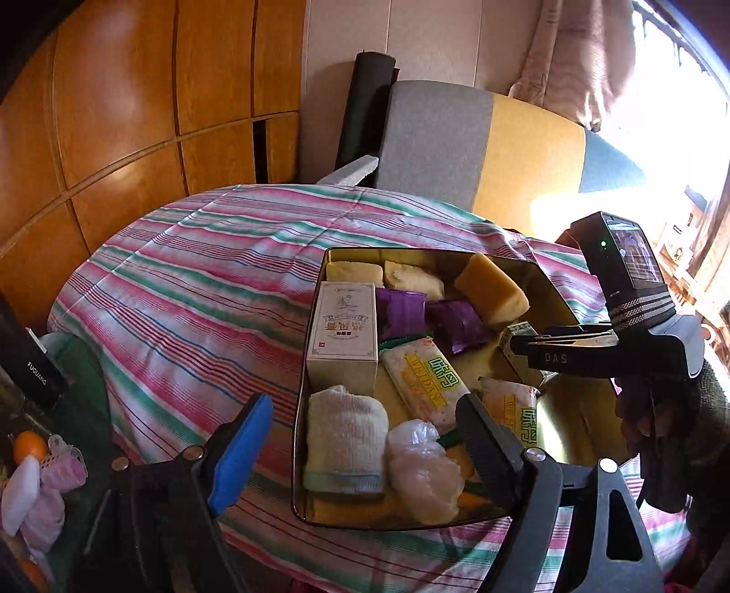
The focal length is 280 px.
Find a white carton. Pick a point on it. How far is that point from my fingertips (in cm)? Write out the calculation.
Where the fingertips would meet: at (362, 392), depth ≈ 13.1 cm
White carton: at (343, 334), depth ≈ 21.6 cm
Forward = object depth − fingertip depth = 21.6 − 13.1 = 8.5 cm
Right of the fingertips ≈ -1.5 cm
Down from the fingertips ≈ -2.3 cm
Total distance = √(forward² + right² + down²) = √(8.5² + (-1.5)² + (-2.3)²) = 8.9 cm
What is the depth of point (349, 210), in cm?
49.8
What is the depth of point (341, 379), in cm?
20.8
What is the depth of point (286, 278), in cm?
34.9
